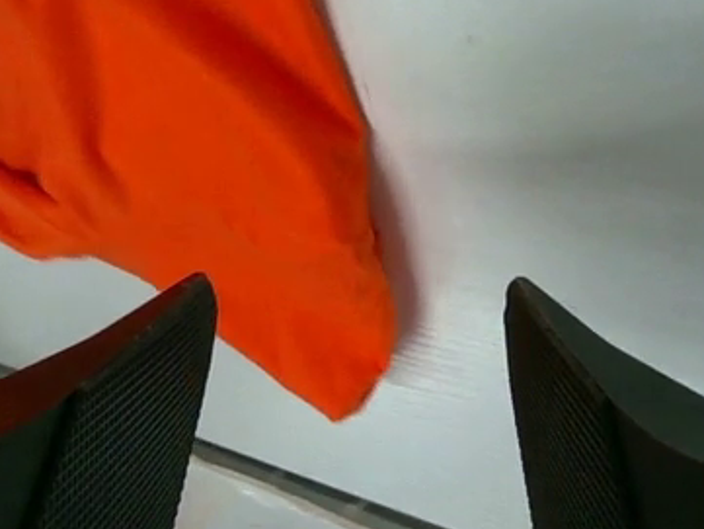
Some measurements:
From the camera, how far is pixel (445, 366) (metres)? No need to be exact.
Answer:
0.27 m.
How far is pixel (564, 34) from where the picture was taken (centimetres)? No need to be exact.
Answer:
16 cm.
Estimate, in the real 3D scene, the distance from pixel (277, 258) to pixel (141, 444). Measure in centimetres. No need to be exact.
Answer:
15 cm.
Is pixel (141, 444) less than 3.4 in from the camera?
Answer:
Nope.
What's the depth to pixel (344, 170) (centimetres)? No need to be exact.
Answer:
22 cm.
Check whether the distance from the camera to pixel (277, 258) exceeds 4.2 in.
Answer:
Yep.
